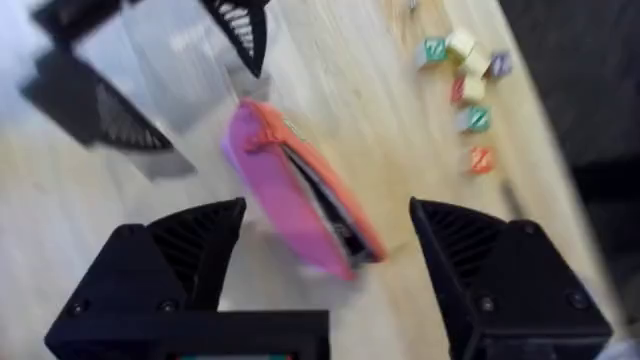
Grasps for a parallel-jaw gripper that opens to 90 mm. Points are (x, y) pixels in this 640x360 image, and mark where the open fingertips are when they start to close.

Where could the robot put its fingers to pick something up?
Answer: [[456, 147], [482, 179]]

